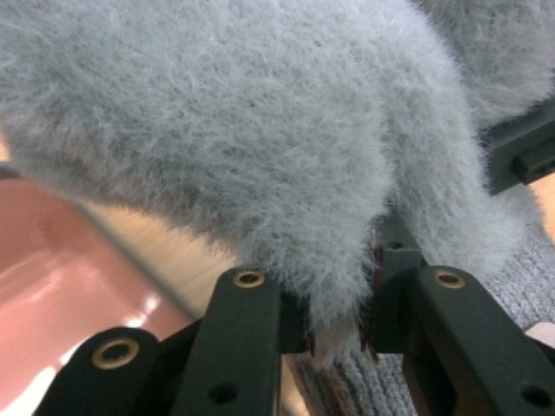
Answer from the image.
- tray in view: Yes.
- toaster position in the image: Not visible.
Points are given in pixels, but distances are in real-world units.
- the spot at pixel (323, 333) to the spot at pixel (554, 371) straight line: 0.05m.
